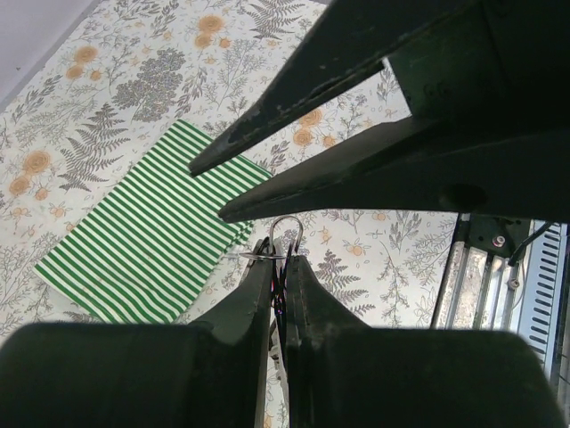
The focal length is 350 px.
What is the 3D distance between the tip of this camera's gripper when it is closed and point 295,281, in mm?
43

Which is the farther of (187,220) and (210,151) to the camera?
(187,220)

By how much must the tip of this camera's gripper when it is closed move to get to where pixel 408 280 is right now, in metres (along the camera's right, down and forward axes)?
(0.153, 0.057, 0.276)

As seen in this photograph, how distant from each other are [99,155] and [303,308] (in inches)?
20.53

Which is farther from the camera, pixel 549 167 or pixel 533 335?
pixel 533 335

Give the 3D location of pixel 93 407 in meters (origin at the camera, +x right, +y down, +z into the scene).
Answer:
(-0.016, 0.016, 0.029)

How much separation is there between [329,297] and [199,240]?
370 mm

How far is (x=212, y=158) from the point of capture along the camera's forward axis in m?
0.103

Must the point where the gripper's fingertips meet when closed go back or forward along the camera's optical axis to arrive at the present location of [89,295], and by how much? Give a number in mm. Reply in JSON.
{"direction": "forward", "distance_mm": 244}

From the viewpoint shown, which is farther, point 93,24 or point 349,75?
point 93,24

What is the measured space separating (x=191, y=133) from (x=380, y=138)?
44.6 cm

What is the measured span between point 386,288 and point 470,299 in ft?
0.334

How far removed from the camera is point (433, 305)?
0.413 metres

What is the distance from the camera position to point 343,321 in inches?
3.01

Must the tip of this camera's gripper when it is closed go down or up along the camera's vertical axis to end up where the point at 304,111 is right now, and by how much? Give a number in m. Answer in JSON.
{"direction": "up", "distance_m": 0.044}

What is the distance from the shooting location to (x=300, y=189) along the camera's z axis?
0.315 ft

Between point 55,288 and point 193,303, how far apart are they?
16.1cm

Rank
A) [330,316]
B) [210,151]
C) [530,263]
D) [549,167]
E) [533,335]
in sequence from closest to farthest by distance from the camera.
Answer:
[549,167] < [330,316] < [210,151] < [533,335] < [530,263]

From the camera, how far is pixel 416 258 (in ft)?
1.430

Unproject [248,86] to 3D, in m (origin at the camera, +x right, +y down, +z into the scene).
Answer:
(-0.061, -0.211, 0.551)

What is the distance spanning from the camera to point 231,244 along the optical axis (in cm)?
43.8

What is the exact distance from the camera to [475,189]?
7.0cm

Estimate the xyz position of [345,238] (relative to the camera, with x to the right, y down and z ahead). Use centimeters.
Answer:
(7.5, 2.6, 44.9)

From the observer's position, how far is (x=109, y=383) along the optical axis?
3.0 cm

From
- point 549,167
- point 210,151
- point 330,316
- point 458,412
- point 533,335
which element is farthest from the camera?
point 533,335

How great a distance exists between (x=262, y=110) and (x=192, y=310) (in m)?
0.374

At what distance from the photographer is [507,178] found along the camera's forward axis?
0.065m
